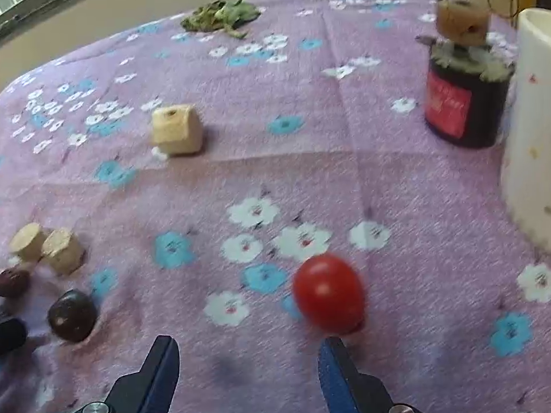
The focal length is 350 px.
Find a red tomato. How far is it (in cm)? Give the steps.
Position in the image: (328, 291)
Edges: (301, 265), (360, 324)
Size in the image = sqrt((360 - 301)^2 + (324 - 265)^2) = 83 px
Actual size: about 3.3 cm
Depth = focal length * actual size / size in the image = 350 * 3.3 / 83 = 13.9 cm
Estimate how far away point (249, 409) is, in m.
0.132
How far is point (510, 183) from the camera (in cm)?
14.2
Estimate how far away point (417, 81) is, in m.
0.238
